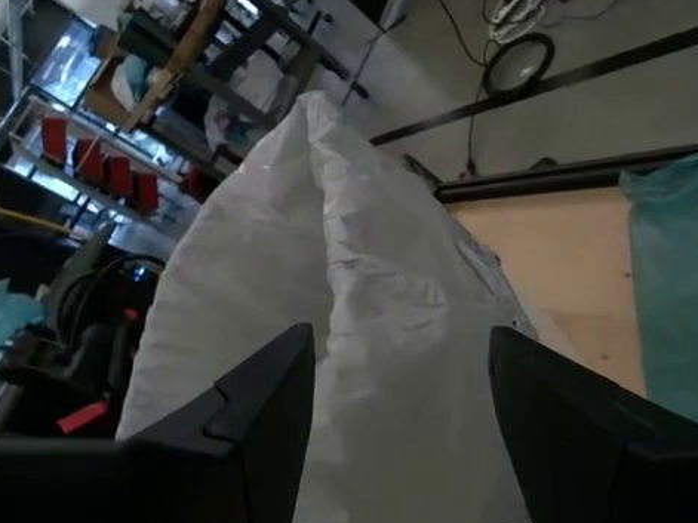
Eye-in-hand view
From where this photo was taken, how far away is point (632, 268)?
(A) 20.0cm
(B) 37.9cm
(B)
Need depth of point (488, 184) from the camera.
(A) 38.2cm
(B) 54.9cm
(B)
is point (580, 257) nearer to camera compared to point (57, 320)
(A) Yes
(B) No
(A)
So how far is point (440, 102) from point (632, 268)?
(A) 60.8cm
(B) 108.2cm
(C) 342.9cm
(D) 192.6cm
(D)
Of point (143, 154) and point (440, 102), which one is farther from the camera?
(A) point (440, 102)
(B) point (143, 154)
(B)
